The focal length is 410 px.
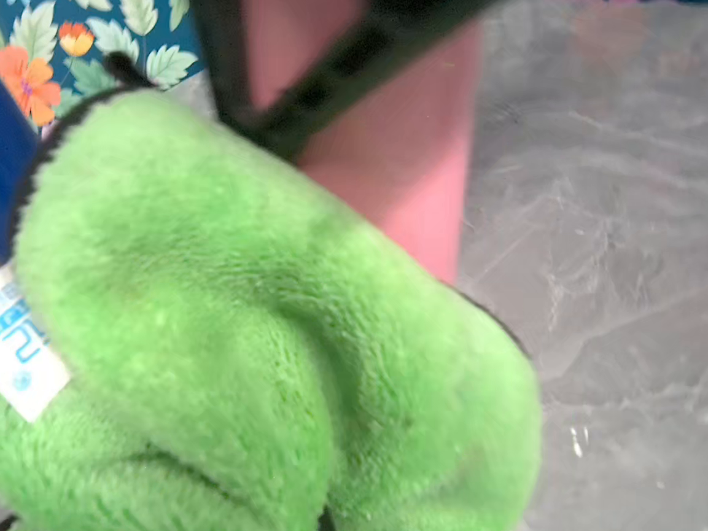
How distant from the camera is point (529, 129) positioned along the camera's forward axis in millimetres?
381

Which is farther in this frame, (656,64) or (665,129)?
(656,64)

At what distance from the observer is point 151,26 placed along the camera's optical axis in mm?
522

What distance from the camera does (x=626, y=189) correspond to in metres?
0.318

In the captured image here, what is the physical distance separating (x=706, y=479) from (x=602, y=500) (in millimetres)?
42

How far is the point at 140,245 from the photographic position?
63 millimetres

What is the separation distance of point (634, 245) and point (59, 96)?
0.601 metres

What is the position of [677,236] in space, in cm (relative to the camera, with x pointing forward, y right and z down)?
(28.5, 19.1, -1.6)

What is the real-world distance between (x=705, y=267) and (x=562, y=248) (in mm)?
69

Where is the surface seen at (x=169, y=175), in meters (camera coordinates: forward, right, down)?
(0.063, -0.030, -0.014)

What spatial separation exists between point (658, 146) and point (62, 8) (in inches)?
23.85

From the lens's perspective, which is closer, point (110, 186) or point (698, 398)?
point (110, 186)

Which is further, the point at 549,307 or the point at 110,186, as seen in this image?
the point at 549,307

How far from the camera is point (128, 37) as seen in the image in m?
0.505

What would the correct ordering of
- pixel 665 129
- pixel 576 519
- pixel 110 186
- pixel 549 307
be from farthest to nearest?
pixel 665 129
pixel 549 307
pixel 576 519
pixel 110 186

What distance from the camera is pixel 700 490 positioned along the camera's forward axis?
19.1cm

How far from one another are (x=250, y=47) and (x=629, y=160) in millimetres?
338

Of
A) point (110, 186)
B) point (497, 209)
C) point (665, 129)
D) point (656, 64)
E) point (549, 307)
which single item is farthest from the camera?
point (656, 64)

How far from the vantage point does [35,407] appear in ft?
0.194

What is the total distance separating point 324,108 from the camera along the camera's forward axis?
0.077m

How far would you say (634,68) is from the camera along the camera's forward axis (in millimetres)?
430

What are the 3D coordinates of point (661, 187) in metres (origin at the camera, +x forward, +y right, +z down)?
(0.317, 0.202, -0.049)

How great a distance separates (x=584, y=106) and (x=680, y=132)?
70 mm
